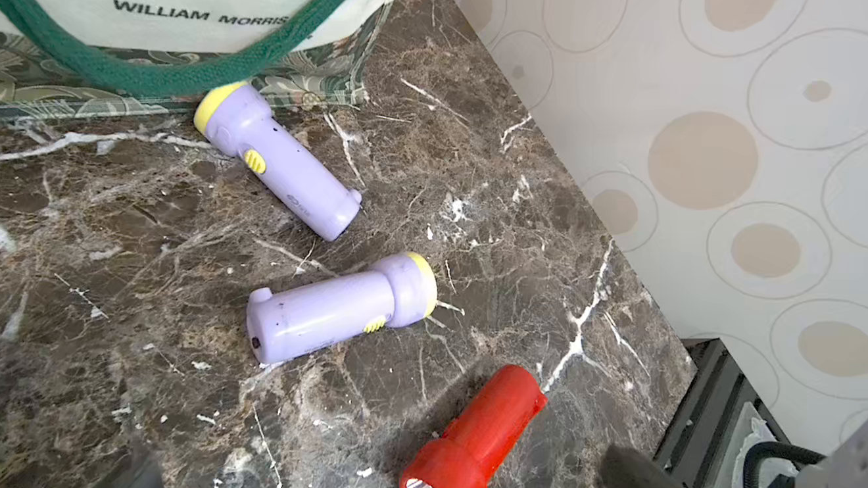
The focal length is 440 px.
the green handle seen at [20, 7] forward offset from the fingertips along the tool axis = 95 mm
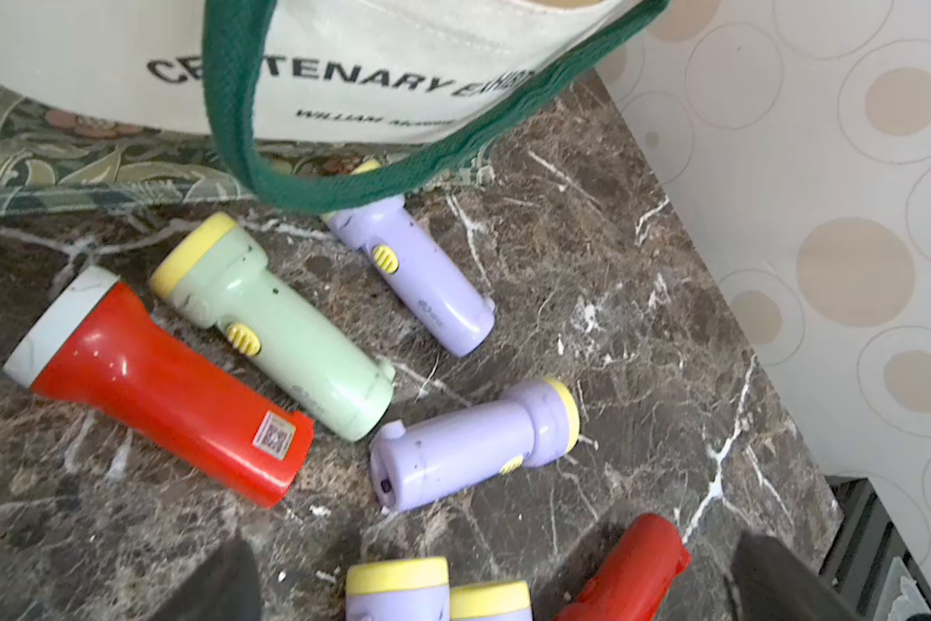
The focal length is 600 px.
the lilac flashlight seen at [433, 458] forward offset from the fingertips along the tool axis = 157 mm
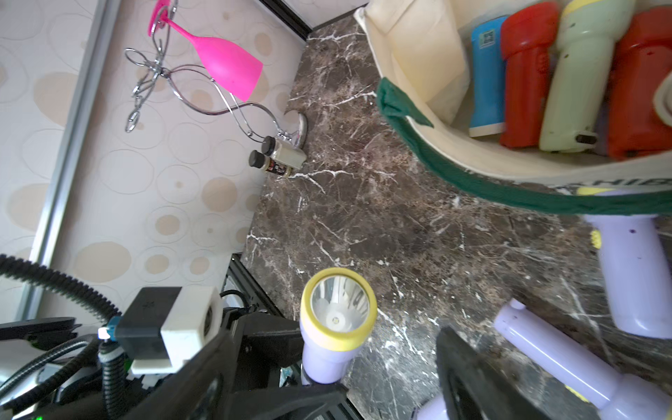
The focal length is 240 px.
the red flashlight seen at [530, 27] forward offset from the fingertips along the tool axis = 209 mm
